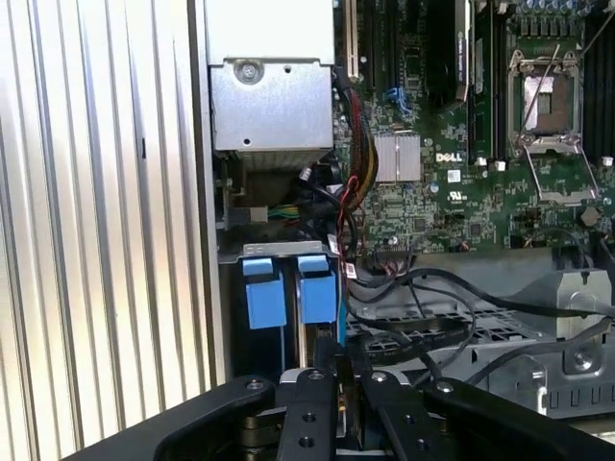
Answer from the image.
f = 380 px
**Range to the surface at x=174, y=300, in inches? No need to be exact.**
14 in

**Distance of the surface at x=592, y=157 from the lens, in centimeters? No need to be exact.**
38 cm

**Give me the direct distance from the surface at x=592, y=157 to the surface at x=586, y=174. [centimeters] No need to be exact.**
2 cm

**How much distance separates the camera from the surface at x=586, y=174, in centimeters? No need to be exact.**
39 cm

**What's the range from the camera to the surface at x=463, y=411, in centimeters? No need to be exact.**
9 cm

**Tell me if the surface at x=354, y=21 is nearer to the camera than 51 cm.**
Yes

